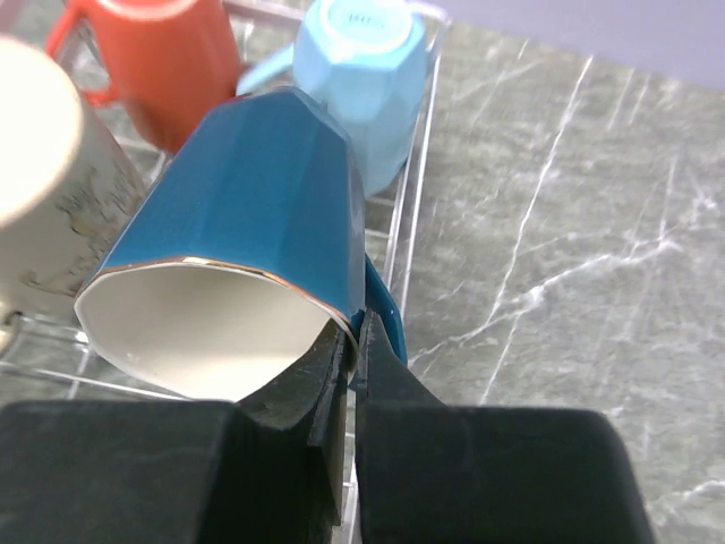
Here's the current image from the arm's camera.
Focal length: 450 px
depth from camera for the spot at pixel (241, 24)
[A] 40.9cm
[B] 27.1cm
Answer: A
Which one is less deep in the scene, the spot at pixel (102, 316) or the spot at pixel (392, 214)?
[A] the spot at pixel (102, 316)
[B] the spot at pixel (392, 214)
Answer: A
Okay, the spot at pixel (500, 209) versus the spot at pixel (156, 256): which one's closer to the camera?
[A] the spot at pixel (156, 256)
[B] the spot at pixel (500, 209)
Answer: A
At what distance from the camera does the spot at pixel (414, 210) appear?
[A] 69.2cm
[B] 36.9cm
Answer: B
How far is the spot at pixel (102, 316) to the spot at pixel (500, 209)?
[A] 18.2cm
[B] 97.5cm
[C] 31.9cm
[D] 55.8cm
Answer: C
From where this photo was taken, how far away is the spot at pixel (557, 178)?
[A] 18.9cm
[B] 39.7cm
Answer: B
